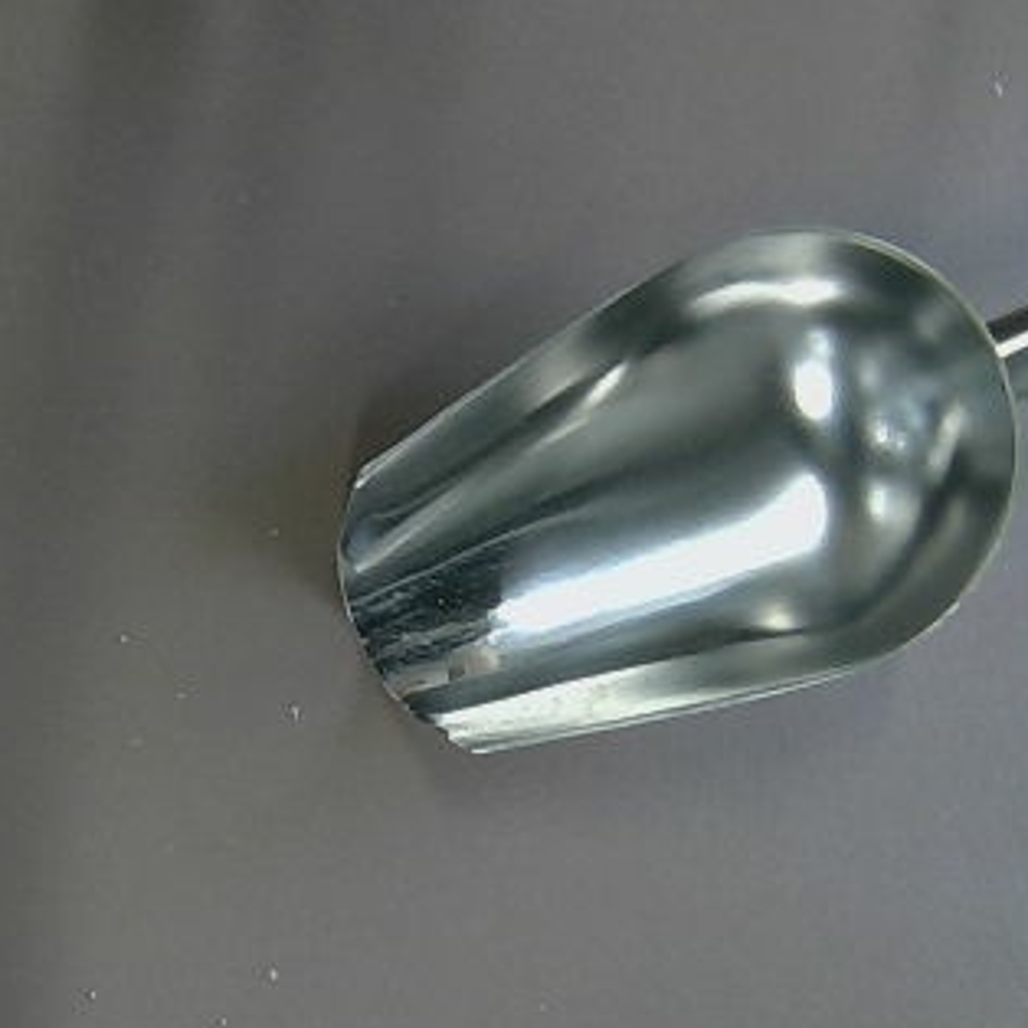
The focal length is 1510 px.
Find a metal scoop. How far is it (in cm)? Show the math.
Location: (695, 492)
Endpoints: (807, 234), (941, 614)
Size in pixels = √((941 - 807)² + (614 - 234)²) = 403 px
Physical size ≈ 8.7 cm
Distance = focal length × physical size / size in pixels = 1510 × 8.7 / 403 = 32.6 cm
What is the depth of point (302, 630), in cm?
36.0
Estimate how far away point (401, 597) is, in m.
0.349
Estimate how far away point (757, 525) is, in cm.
34.1
